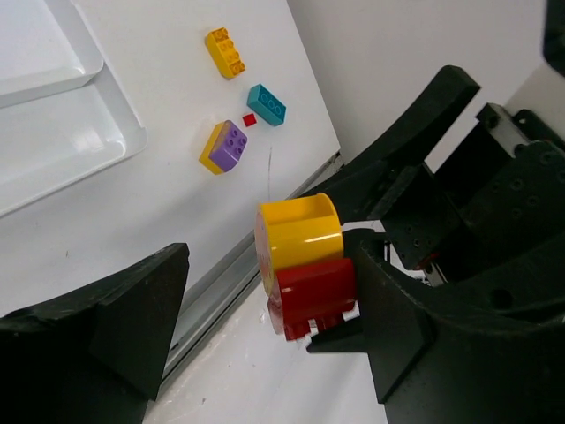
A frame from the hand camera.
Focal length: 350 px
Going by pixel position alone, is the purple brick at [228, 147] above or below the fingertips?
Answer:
In the photo, the purple brick at [228, 147] is above the fingertips.
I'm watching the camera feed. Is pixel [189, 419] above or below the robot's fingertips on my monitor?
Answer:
Pixel [189, 419] appears below the robot's fingertips in the image.
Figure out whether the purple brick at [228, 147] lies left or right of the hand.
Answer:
I'd say left.
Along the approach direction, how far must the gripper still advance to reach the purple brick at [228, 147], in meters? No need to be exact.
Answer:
Something like 0.25m.
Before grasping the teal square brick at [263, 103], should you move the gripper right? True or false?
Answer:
false
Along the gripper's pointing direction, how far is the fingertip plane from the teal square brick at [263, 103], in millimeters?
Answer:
Estimated 374mm.
